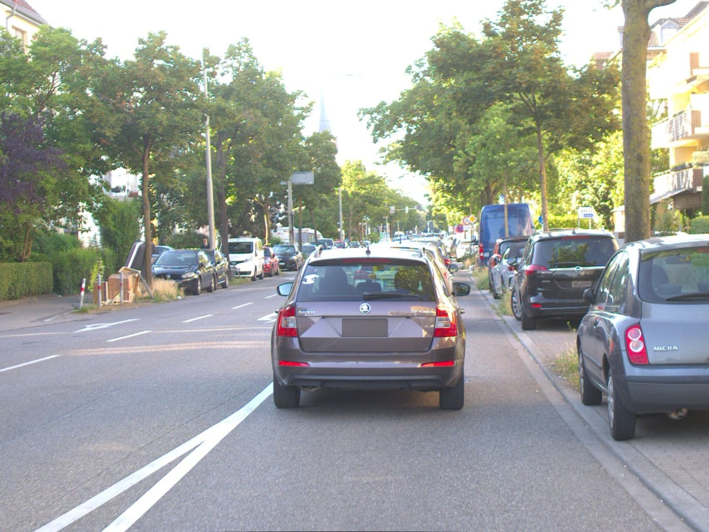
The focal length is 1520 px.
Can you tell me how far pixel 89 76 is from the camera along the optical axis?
47418 millimetres

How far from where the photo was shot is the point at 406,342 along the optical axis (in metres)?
12.6

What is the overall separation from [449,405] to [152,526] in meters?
5.57

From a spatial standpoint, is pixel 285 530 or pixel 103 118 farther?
pixel 103 118

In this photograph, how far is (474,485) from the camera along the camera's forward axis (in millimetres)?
9617

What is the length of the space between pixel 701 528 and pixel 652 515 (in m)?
0.56

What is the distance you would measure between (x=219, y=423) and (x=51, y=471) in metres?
2.84

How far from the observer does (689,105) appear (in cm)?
7844

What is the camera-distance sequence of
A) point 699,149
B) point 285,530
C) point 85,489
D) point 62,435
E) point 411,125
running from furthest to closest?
point 699,149, point 411,125, point 62,435, point 85,489, point 285,530

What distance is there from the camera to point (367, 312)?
1260 cm

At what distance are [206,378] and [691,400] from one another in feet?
23.5

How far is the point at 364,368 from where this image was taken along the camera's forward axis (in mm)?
12534

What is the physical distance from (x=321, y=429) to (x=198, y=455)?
171cm

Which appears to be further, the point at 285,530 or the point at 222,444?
the point at 222,444

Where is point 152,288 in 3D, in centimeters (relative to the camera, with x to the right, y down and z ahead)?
(-595, 67, 4466)

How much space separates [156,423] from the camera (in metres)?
12.6

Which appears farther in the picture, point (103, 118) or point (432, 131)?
point (432, 131)

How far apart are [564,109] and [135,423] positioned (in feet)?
67.6

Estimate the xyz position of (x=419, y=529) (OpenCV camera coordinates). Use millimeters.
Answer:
(353, 1410, 8204)

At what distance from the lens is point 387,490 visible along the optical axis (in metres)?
9.47

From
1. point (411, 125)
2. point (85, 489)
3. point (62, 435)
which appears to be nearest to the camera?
point (85, 489)

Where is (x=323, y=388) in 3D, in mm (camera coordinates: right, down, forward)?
(-258, 1010, 12633)

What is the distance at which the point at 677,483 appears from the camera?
9.68 metres
